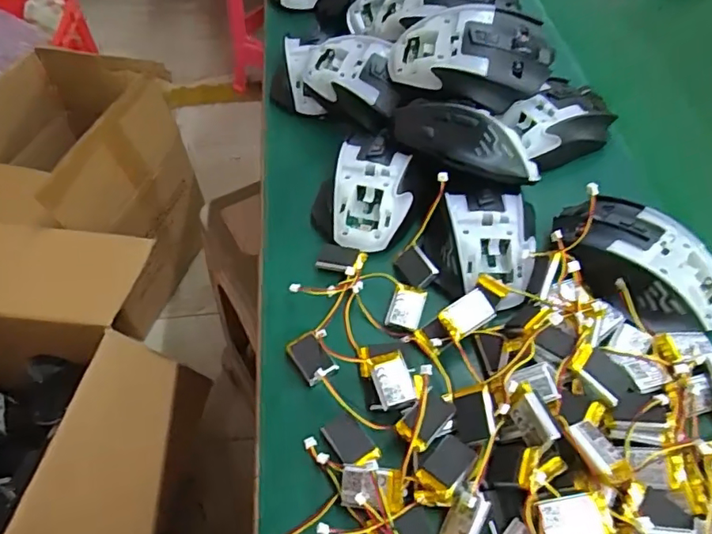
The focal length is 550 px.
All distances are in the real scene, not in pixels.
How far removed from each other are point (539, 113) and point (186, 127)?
1.57 meters

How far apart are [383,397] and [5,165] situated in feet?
3.77

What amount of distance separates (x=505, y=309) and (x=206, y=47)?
81.04 inches

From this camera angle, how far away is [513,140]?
0.38 metres

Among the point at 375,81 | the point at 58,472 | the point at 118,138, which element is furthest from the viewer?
the point at 118,138

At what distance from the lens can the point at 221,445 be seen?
109.0 cm

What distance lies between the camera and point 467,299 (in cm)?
33.3

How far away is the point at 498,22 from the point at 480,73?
38 mm

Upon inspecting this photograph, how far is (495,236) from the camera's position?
14.01 inches

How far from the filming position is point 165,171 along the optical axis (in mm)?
1221

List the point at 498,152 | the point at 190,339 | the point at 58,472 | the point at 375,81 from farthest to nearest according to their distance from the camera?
1. the point at 190,339
2. the point at 58,472
3. the point at 375,81
4. the point at 498,152

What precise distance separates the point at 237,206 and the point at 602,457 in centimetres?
64.3

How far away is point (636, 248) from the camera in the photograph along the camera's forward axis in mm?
340

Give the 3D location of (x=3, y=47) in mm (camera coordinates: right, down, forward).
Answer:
(-898, -559, 1379)

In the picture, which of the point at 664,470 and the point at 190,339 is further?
the point at 190,339

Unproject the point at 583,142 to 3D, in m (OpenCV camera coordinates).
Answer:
(0.181, -0.099, 0.431)

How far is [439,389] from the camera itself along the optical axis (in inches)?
12.48

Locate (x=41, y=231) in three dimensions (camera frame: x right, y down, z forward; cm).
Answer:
(-53.2, -6.0, 92.2)

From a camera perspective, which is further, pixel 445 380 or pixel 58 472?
pixel 58 472

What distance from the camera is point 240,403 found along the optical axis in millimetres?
1114

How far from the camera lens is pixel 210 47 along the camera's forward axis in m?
2.08

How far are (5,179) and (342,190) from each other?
1.02 meters

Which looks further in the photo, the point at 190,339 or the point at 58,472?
the point at 190,339
